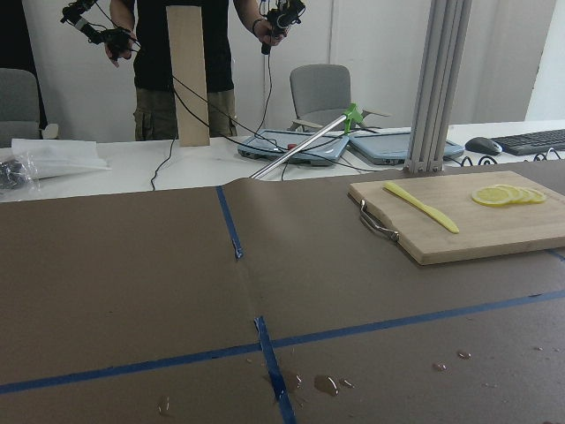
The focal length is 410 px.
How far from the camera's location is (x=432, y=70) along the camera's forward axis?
70.4 centimetres

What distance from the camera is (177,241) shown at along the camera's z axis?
1.802 feet

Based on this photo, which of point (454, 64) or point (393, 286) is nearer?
point (393, 286)

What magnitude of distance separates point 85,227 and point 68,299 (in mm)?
168

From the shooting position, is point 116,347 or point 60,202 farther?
point 60,202

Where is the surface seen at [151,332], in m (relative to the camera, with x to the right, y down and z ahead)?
(-0.126, 0.113, 0.394)

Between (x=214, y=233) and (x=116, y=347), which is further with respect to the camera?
(x=214, y=233)

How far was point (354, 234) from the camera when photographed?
573mm

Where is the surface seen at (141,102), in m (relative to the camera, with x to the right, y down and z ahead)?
(-0.551, -0.438, 1.601)

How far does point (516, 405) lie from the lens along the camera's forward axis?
1.060 feet

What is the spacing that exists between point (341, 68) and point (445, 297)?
210.7cm

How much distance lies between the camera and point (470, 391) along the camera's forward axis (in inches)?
13.21

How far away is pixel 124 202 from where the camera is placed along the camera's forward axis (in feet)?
2.152

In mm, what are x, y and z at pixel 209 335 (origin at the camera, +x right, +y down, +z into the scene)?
(-70, 115, 391)

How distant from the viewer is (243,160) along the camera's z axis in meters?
1.182

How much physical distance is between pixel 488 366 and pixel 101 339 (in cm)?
35.2

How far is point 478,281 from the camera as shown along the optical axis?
0.475m

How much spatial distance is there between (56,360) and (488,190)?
628 mm

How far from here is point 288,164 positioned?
1133mm

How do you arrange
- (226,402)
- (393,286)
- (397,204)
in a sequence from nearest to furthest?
(226,402) < (393,286) < (397,204)

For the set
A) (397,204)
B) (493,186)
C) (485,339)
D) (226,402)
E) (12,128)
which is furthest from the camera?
(12,128)

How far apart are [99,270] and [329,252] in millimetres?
281

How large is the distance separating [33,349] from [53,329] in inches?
1.07
